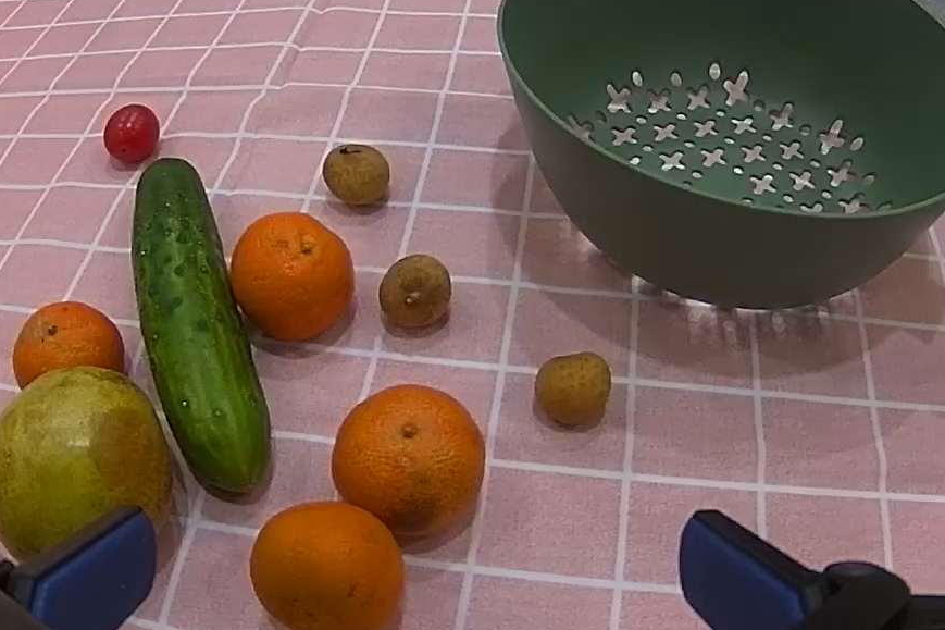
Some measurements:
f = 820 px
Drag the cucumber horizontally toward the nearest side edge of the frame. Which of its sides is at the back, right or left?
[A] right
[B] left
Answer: A
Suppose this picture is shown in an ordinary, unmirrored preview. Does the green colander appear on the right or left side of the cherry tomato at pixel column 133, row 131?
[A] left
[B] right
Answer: B
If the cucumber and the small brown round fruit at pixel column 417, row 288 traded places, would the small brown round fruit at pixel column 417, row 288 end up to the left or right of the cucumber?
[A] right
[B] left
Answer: B
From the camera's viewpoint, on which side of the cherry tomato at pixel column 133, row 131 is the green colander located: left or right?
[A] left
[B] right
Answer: B
